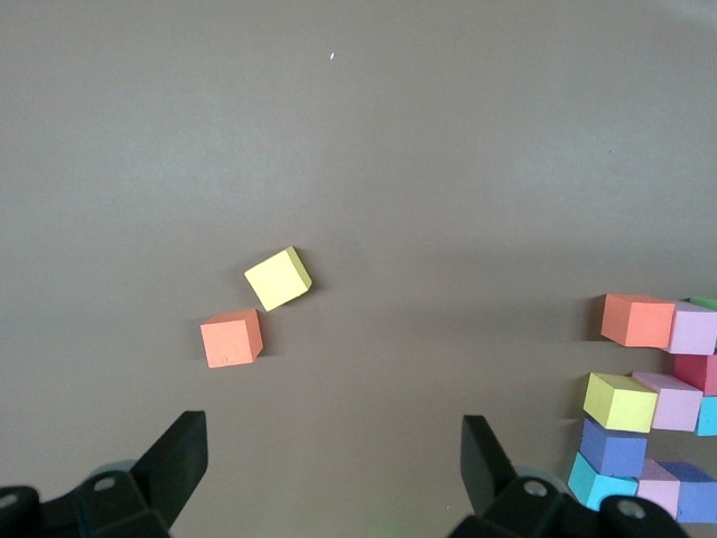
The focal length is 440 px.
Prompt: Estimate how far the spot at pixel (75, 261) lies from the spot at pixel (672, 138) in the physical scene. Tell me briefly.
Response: Roughly 851 mm.

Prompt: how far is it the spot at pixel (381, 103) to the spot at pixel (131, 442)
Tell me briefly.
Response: Somewhere around 618 mm.

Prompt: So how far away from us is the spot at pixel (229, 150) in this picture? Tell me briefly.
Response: Approximately 588 mm.

